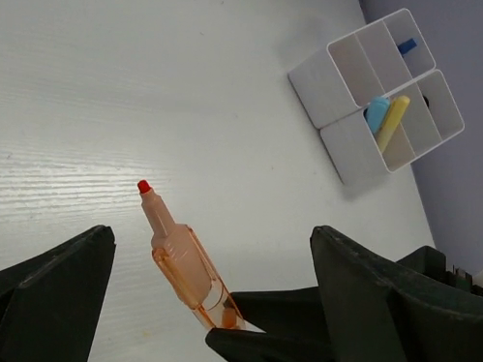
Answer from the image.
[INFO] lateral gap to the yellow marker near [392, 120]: right by 8.5in
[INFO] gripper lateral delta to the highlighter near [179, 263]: left by 0.7in
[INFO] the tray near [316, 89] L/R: right
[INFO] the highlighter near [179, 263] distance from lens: 7.7in
